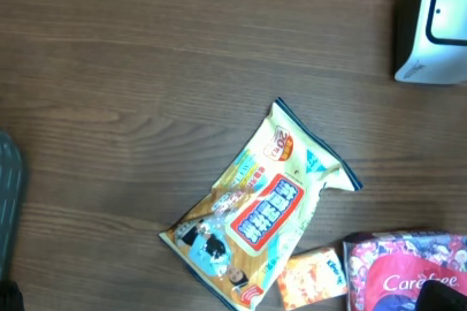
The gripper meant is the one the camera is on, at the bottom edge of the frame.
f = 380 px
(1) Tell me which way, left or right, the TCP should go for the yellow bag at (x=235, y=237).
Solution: For the yellow bag at (x=235, y=237), it's right.
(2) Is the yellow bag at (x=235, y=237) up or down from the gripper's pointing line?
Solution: You'd move down.
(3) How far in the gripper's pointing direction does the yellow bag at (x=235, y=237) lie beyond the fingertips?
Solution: The yellow bag at (x=235, y=237): 26.3 cm.
